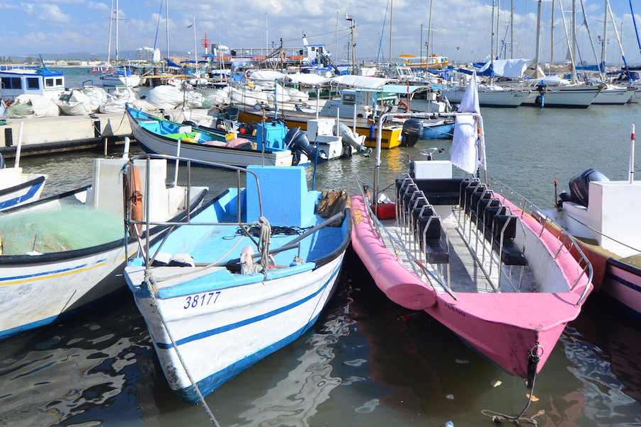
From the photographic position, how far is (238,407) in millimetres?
6542

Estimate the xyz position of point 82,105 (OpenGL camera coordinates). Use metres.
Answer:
(-12.60, 5.78, -30.25)

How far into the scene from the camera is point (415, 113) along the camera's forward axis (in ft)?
106

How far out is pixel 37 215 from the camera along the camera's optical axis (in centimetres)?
892

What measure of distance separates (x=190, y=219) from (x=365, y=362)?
162 inches

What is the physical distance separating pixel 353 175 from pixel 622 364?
16.2m

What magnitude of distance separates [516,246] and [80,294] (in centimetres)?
657

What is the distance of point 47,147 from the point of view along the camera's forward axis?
2522 centimetres

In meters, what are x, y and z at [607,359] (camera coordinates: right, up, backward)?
(3.86, -1.95, -7.49)

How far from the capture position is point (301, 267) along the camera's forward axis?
7050 millimetres

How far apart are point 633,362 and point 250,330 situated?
503 cm

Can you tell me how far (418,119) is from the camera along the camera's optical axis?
3009 centimetres

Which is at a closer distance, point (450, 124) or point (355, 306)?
point (355, 306)

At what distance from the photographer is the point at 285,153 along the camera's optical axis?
68.1 ft

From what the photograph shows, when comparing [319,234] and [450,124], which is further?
[450,124]

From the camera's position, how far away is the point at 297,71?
61.6 metres

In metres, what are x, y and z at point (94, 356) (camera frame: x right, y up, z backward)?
(-2.94, -1.85, -7.66)

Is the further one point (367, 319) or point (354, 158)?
point (354, 158)

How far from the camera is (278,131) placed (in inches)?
882

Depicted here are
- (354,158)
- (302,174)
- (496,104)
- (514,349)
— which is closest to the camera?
(514,349)

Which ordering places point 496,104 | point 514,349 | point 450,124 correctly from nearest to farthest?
point 514,349
point 450,124
point 496,104

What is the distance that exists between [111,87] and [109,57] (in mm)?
3512

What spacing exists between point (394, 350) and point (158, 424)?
125 inches
